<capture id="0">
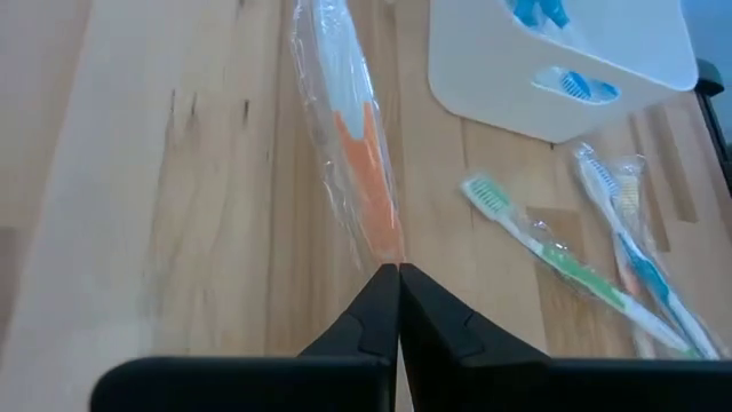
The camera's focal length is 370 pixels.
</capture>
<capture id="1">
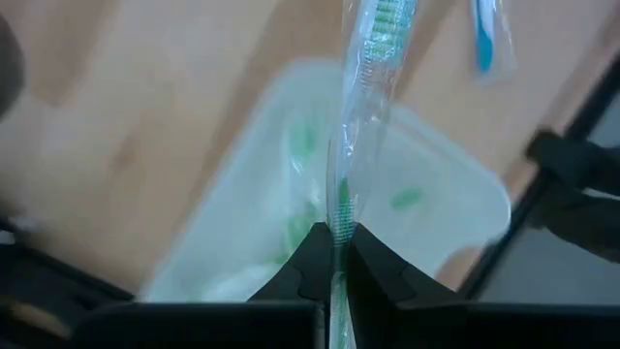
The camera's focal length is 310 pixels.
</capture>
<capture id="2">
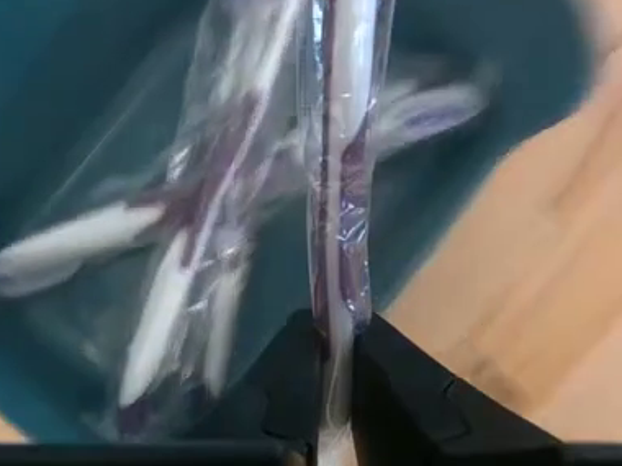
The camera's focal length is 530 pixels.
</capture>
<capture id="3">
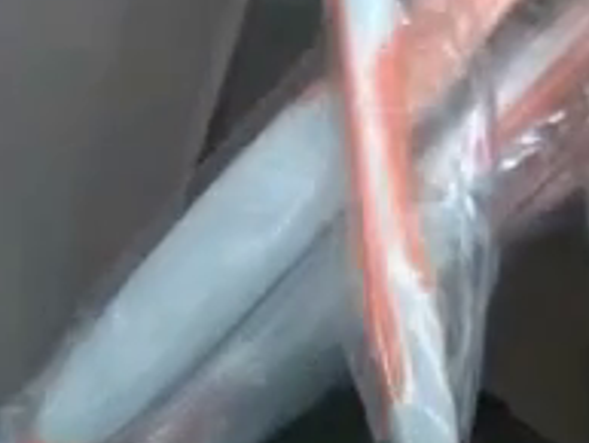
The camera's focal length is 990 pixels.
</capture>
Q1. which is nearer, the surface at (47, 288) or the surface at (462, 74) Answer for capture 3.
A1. surface at (462, 74)

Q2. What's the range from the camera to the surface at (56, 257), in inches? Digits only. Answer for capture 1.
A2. 9.0

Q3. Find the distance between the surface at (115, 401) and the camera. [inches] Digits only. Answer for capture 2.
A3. 6.8

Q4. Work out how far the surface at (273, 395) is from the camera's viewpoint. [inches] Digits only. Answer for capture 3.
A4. 4.5

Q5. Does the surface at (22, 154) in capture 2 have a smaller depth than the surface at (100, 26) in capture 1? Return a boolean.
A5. True

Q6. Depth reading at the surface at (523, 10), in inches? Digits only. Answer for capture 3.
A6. 4.7

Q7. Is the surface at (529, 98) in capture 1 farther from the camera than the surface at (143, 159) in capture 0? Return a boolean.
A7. True

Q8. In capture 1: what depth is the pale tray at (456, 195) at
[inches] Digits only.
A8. 9.8

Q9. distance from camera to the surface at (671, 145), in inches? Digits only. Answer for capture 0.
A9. 12.7

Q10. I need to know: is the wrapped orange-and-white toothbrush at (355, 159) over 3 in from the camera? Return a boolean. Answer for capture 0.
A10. True

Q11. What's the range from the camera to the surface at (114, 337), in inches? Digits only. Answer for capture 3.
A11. 4.5

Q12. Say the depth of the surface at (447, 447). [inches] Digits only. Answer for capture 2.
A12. 2.2

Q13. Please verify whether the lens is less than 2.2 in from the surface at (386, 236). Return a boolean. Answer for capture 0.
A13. False

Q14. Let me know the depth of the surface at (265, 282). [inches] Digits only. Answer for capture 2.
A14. 8.1

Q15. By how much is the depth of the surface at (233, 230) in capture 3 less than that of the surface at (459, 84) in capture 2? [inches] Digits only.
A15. 2.9

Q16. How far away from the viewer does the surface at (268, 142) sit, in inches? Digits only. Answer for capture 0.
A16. 8.0

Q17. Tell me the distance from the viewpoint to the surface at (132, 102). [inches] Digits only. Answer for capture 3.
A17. 6.6

